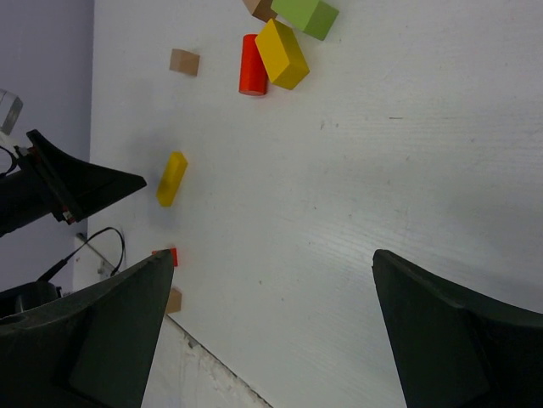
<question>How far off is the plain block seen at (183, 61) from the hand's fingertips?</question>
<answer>The plain block seen at (183, 61) is located 12.8 inches from the end effector's fingertips.</answer>
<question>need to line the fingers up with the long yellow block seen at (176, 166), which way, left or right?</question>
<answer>In the photo, the long yellow block seen at (176, 166) is found to the left of the gripper.</answer>
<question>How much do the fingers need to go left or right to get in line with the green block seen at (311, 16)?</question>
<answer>Seen from the wrist camera, the green block seen at (311, 16) is offset from the fingertips by 1.0 inches to the right.</answer>
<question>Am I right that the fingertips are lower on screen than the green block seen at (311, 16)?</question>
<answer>Yes.</answer>
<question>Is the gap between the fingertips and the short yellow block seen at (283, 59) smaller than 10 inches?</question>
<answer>Yes.</answer>
